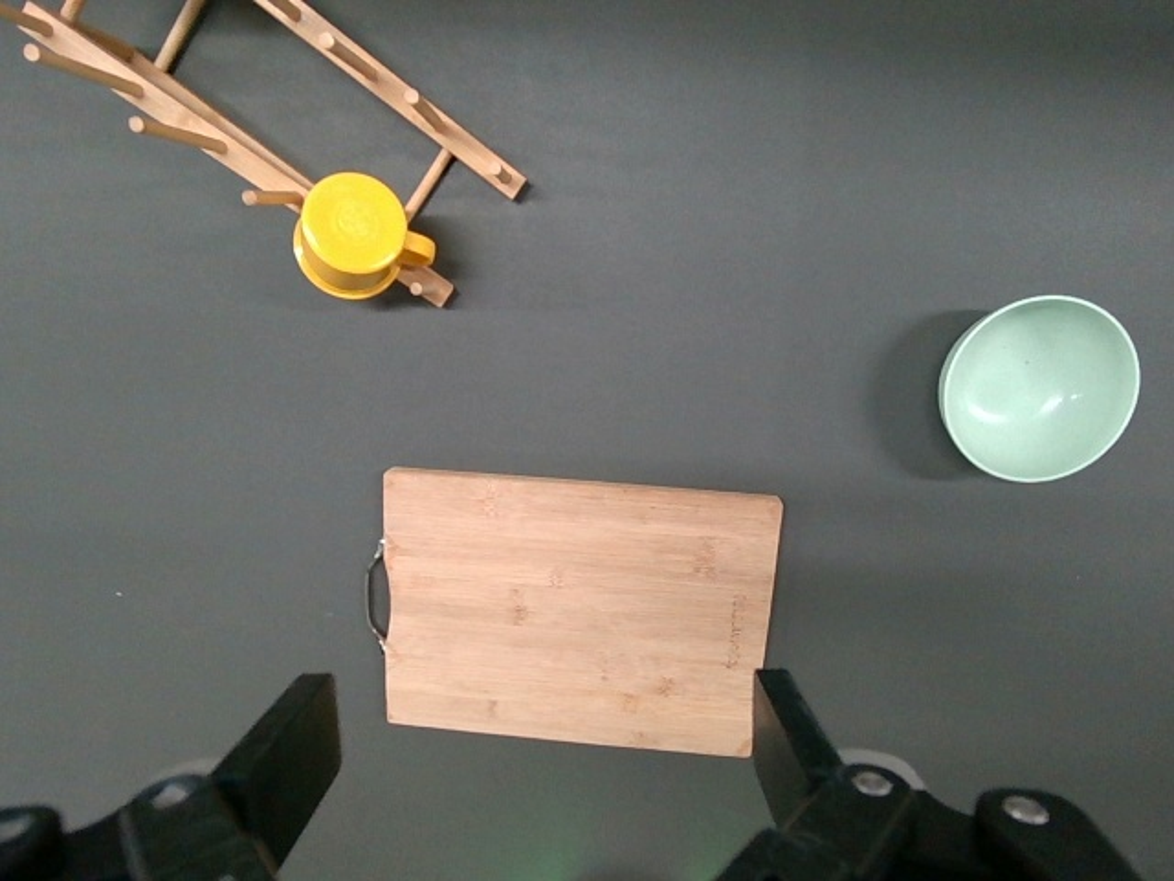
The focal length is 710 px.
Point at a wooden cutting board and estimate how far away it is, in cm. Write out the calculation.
Position in the image: (569, 610)
Opposite edges: (391, 596), (767, 627)
Apparent size = sqrt((767 - 391)**2 + (627 - 596)**2) = 377 px
Real size ~ 32.6 cm
Distance from the camera = focal length * real size / apparent size = 710 * 32.6 / 377 = 61.4 cm
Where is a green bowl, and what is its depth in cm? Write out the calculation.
Position in the image: (1041, 380)
Opposite edges: (1001, 308), (1081, 469)
Apparent size = sqrt((1081 - 1001)**2 + (469 - 308)**2) = 180 px
Real size ~ 13.2 cm
Distance from the camera = focal length * real size / apparent size = 710 * 13.2 / 180 = 52.1 cm
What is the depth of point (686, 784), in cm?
64.9
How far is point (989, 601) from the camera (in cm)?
59.6
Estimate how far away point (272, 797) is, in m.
0.120
